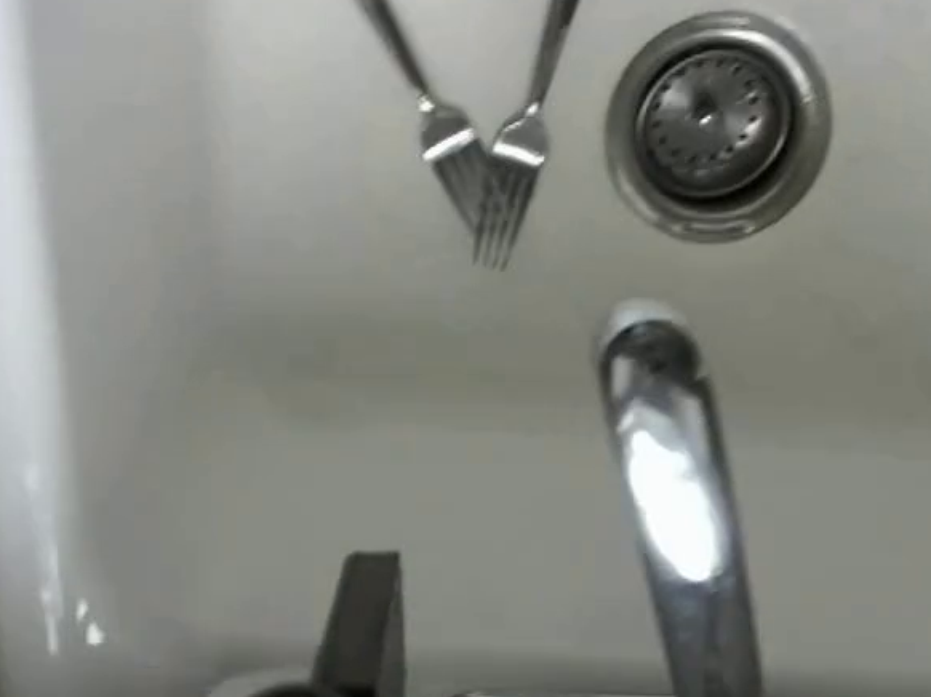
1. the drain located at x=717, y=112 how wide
roughly 11.5 centimeters
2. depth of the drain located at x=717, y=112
roughly 60.4 centimeters
